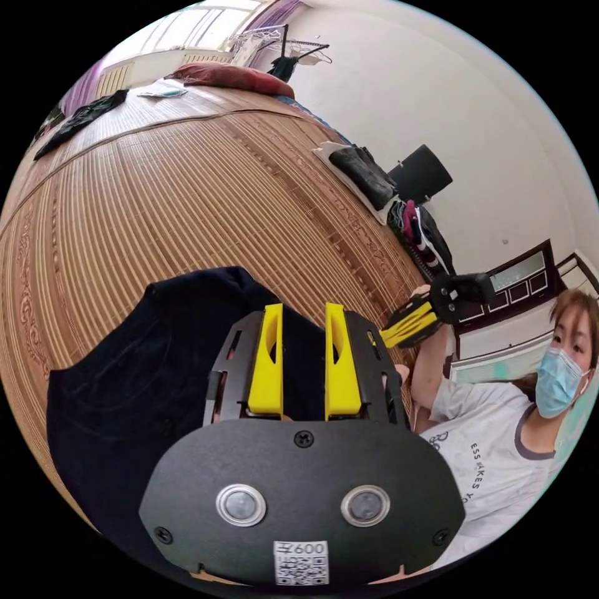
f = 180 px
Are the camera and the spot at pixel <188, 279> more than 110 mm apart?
yep

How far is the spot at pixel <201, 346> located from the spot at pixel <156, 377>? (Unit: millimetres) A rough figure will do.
about 83 mm

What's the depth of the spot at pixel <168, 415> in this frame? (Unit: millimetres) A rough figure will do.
about 175 mm

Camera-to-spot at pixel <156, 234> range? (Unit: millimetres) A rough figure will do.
about 235 mm

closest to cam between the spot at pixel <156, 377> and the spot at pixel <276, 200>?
the spot at pixel <156, 377>

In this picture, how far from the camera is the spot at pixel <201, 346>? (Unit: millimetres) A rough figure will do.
about 231 mm

